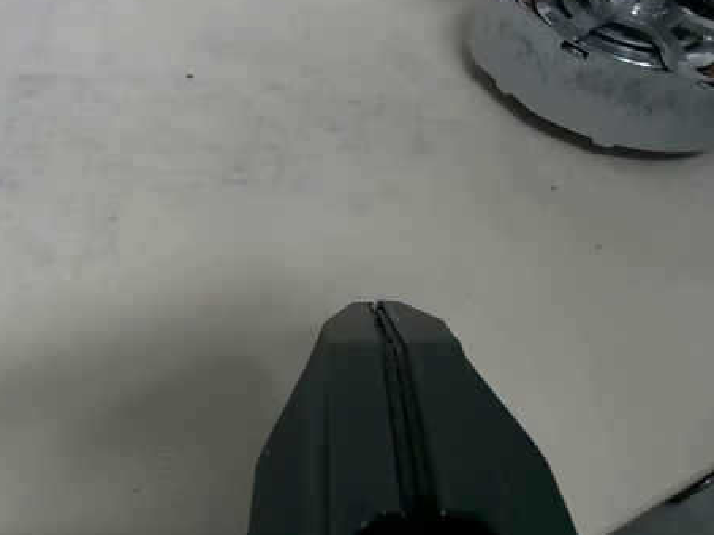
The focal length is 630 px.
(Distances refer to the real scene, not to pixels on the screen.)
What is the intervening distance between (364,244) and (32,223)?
0.250 feet

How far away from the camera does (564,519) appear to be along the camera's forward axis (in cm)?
6.1

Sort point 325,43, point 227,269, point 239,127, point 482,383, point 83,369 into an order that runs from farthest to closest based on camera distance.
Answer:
1. point 325,43
2. point 239,127
3. point 227,269
4. point 83,369
5. point 482,383

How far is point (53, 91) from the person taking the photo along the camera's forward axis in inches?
6.67

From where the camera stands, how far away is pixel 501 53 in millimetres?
194

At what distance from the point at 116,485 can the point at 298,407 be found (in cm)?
4.5

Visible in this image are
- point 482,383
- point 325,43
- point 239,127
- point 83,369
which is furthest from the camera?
point 325,43

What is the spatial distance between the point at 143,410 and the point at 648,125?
0.158 meters

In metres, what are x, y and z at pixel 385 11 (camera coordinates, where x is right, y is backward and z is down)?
(0.010, -0.218, -0.089)

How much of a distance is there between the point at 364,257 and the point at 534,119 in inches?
3.33

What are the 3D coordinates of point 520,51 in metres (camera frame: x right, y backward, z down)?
(0.049, -0.189, -0.065)

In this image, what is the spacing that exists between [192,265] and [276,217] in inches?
0.99

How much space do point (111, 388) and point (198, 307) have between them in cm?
2.5

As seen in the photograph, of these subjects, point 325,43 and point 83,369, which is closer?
point 83,369

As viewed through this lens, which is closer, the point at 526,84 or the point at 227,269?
the point at 227,269

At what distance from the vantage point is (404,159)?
0.583ft

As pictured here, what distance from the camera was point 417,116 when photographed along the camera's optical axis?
192mm

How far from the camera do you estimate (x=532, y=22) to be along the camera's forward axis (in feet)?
0.600

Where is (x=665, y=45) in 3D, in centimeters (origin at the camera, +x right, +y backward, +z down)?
(9.0, -18.5, -6.5)

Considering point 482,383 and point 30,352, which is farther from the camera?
point 30,352

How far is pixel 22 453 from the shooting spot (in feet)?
0.332

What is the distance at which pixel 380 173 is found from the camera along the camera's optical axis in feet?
0.561

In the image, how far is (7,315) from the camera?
0.119 metres
